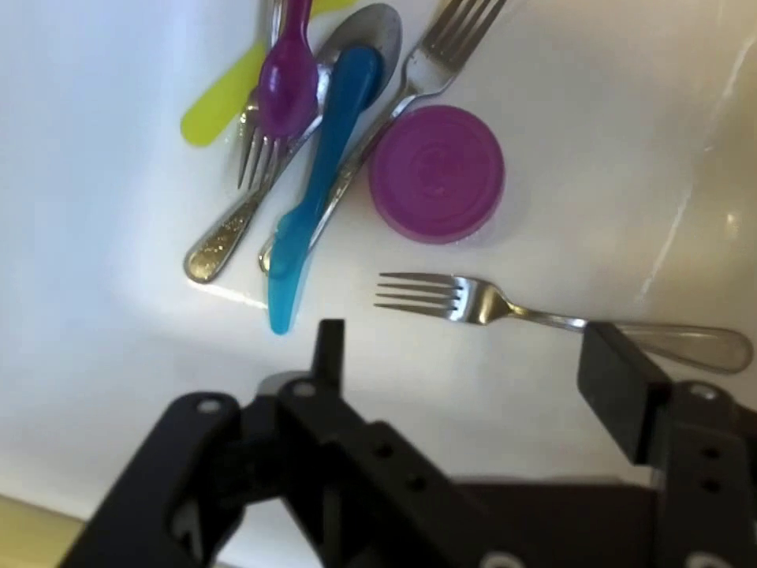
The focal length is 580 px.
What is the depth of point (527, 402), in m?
0.34
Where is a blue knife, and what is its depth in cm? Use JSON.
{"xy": [320, 185], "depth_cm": 33.7}
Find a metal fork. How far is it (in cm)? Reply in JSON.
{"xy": [476, 302], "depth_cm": 33.6}
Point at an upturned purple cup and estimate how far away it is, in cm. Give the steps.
Location: (437, 173)
Opposite edges: (436, 105), (436, 244)
Apparent size = 244 − 105 = 139 px
Physical size ≈ 6.0 cm
Depth = focal length × physical size / apparent size = 580 × 6.0 / 139 = 25.0 cm
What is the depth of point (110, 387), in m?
0.29
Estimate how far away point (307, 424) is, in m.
0.11
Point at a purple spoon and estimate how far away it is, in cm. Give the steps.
Location: (287, 91)
Opposite edges: (261, 70), (318, 71)
Apparent size = √((318 − 261)² + (71 − 70)²) = 57 px
Physical size ≈ 3.2 cm
Depth = focal length × physical size / apparent size = 580 × 3.2 / 57 = 32.6 cm
